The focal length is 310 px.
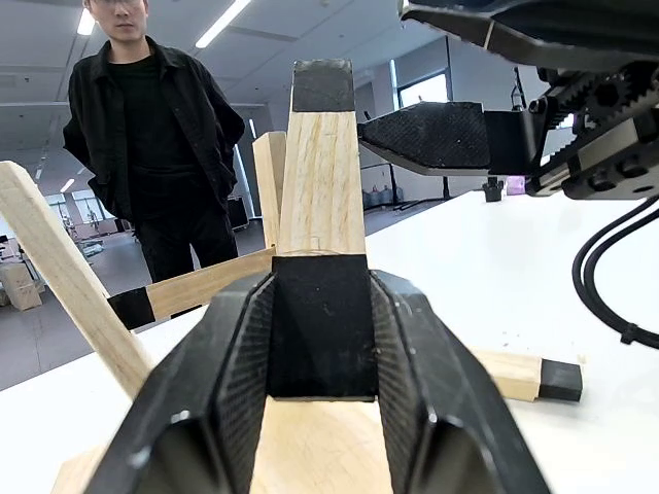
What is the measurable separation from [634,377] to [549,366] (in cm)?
6.6

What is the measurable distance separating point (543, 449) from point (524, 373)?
0.181 feet

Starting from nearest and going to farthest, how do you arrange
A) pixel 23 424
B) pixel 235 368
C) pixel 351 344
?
pixel 235 368 < pixel 351 344 < pixel 23 424

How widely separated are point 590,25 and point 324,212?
77mm

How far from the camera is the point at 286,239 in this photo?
0.310 feet

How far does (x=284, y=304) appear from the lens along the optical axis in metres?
0.086

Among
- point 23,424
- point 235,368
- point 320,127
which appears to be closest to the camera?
point 235,368

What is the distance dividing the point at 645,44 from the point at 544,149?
0.196 ft

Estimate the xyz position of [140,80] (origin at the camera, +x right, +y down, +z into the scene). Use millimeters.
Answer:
(-593, -576, 986)

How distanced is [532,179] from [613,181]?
3.7 centimetres

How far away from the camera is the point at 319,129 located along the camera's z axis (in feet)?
0.374

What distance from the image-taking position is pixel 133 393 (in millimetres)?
190

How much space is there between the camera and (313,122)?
115mm

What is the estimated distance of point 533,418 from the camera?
0.741ft

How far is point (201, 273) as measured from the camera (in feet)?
0.744

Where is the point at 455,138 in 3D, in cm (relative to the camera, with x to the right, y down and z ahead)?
(4.8, -4.7, 11.8)

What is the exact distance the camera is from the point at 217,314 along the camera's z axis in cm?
6.6

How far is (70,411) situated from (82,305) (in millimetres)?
239

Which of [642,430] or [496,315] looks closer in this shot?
[642,430]

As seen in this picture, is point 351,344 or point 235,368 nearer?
point 235,368

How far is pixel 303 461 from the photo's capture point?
0.624ft

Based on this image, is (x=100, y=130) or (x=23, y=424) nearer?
(x=23, y=424)

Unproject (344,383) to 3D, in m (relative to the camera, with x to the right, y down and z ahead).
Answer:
(0.004, 0.030, 0.077)
